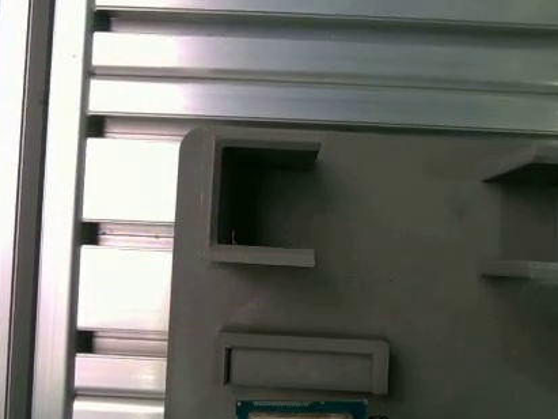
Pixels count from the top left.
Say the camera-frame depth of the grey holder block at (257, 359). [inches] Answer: 7.1 inches
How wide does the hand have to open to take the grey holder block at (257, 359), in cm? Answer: 1.7 centimetres
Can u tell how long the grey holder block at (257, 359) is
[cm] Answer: 5.6 centimetres
